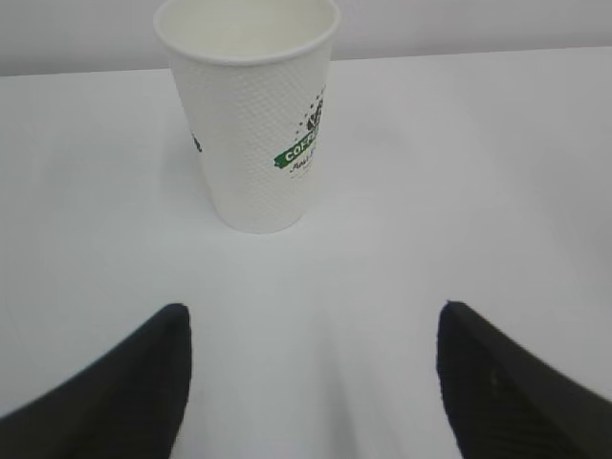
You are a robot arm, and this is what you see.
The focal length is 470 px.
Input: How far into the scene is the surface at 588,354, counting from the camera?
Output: About 8.9 inches.
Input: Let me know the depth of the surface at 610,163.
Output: The depth is 13.1 inches.
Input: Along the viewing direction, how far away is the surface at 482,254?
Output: Roughly 10.7 inches from the viewpoint.
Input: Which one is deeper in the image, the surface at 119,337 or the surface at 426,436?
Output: The farther one is the surface at 119,337.
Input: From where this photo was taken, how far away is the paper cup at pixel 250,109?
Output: Approximately 8.1 inches.
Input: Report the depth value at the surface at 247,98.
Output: Maybe 7.9 inches.
